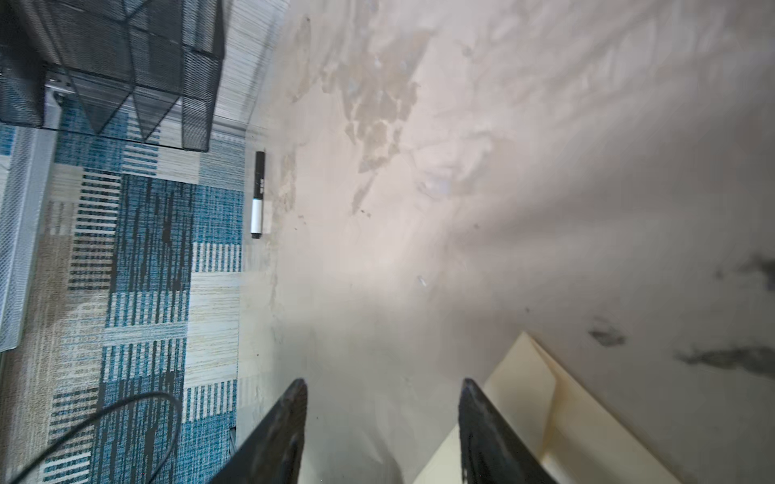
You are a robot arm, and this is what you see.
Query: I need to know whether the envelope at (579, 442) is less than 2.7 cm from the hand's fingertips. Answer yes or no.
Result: No
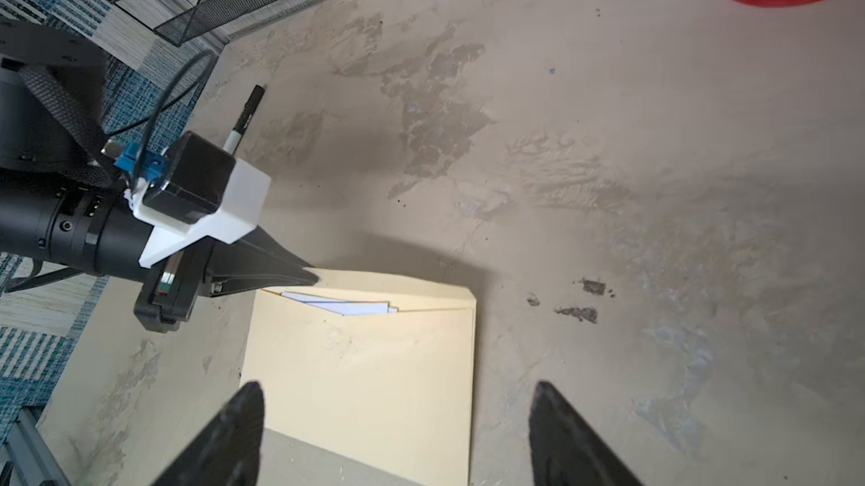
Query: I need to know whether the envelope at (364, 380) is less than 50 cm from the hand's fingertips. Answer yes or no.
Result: Yes
